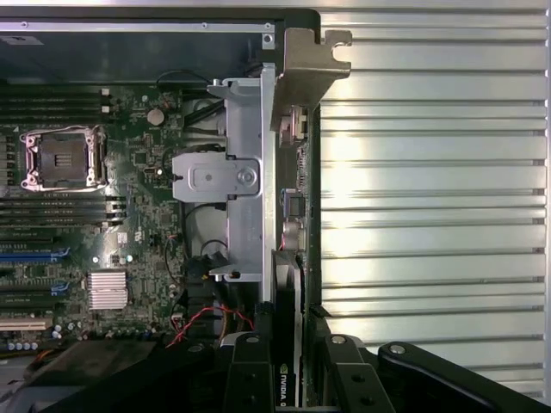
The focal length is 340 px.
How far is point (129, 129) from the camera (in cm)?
40.9
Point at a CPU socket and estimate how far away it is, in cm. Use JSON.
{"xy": [65, 158], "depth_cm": 40.6}
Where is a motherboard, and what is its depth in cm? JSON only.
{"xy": [92, 254], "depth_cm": 41.1}
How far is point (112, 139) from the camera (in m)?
0.408
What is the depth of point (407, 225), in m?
0.413
